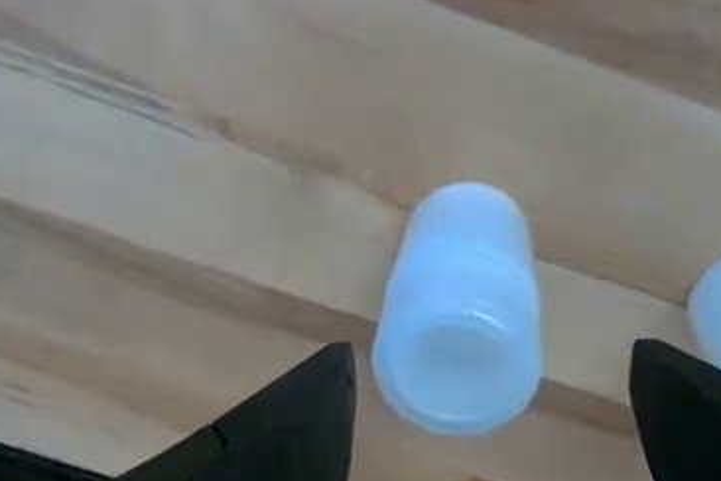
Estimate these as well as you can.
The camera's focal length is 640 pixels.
Q1. Is the white cap at column 458, row 351 more than 0.07 metres in width?
A1. no

Q2. Please report the distance between the lens and the white cap at column 458, row 351. Round it.
A2. Looks like 0.12 metres.

